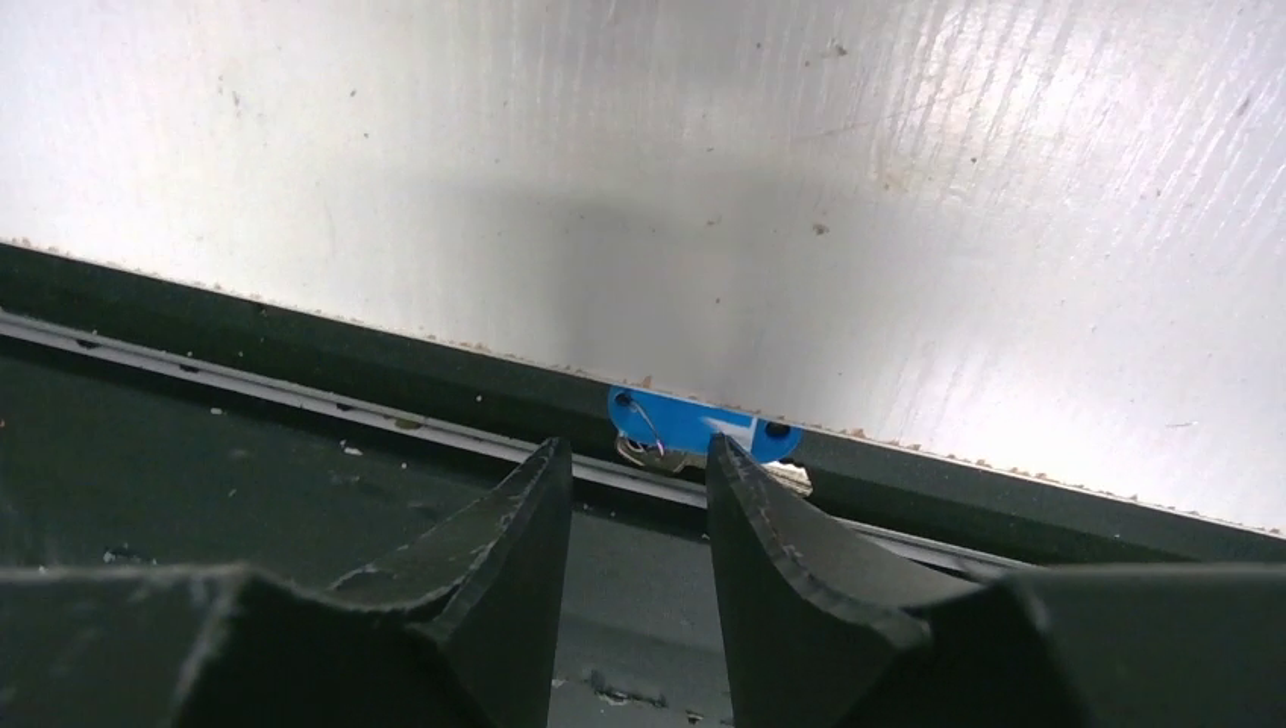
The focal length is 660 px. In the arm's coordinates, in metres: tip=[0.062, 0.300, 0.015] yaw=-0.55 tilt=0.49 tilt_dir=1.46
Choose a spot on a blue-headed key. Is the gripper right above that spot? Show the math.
Blue-headed key: at (699, 429)
Spot straight below the gripper: (642, 437)
Gap right in the image ≈ 0.013 m
Gap up in the image ≈ 0.004 m
Image right, in the arm's axes = (cos(yaw), sin(yaw)) = (cos(-0.55), sin(-0.55)) = (0.853, -0.523)
Image up, in the arm's axes = (-sin(yaw), cos(yaw)) = (0.523, 0.853)
Move = gap right × image right + gap up × image up = 0.013 × (0.853, -0.523) + 0.004 × (0.523, 0.853) = (0.013, -0.003) m
Target = tip + move = (0.062, 0.300) + (0.013, -0.003) = (0.075, 0.297) m
Distance to move = √(0.013² + (-0.003)²) = 0.013 m
Lined up (within 0.02 m)? 0.013 < 0.02, so yes
